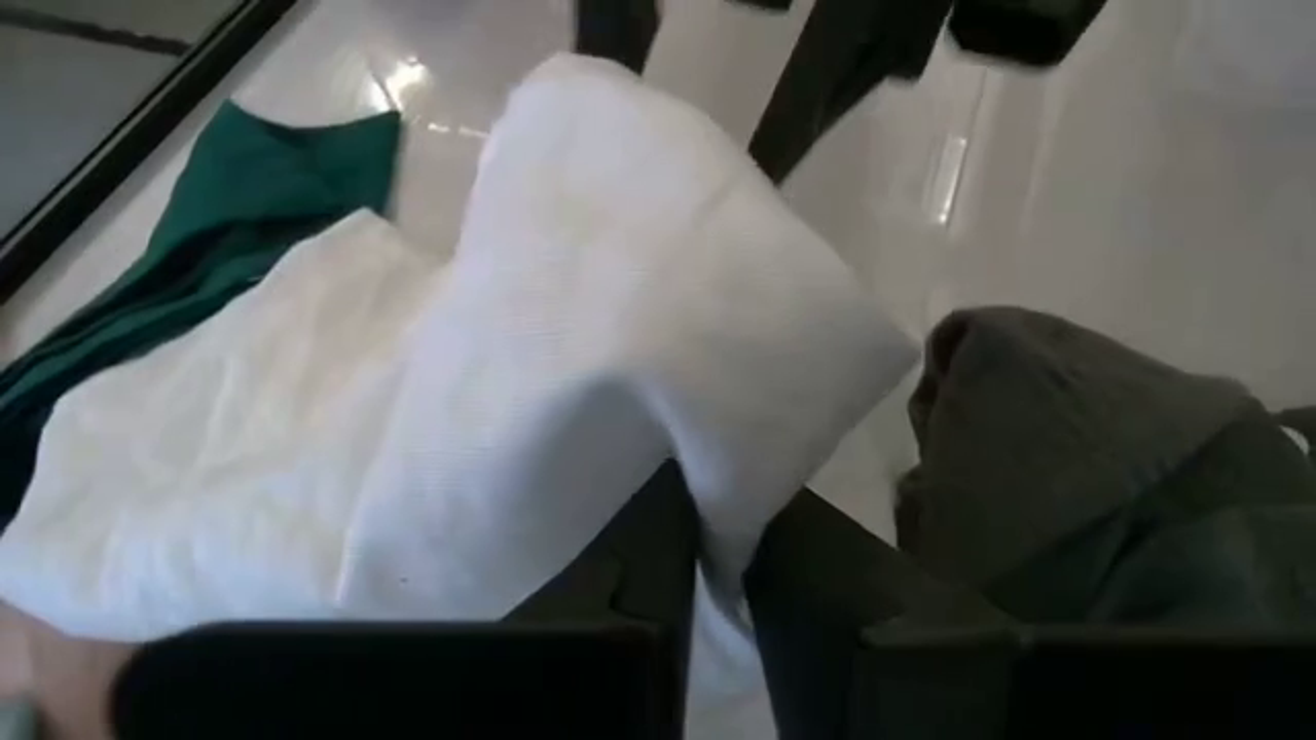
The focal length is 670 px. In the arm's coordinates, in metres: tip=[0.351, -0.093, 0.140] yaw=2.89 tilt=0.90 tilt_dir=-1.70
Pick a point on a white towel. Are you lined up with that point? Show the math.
White towel: at (710, 463)
Spot straight below the gripper: (724, 492)
Error right in the picture ≈ -0.001 m
Error up in the picture ≈ -0.005 m (measured in the arm's xy plane; from this camera angle, the point appears above the landing spot)
Picture right, in the arm's axes = (cos(yaw), sin(yaw)) = (cos(2.89), sin(2.89)) = (-0.969, 0.249)
Picture up, in the arm's axes = (-sin(yaw), cos(yaw)) = (-0.249, -0.969)
Move = error right · picture right + error up · picture up = -0.001 · (-0.969, 0.249) + (-0.005) · (-0.249, -0.969) = (0.002, 0.005) m
Target = tip + move = (0.351, -0.093) + (0.002, 0.005) = (0.353, -0.088) m
Length of the move = √(0.002² + 0.005²) = 0.005 m
Lined up (within 0.02 m)? 0.005 < 0.02, so yes
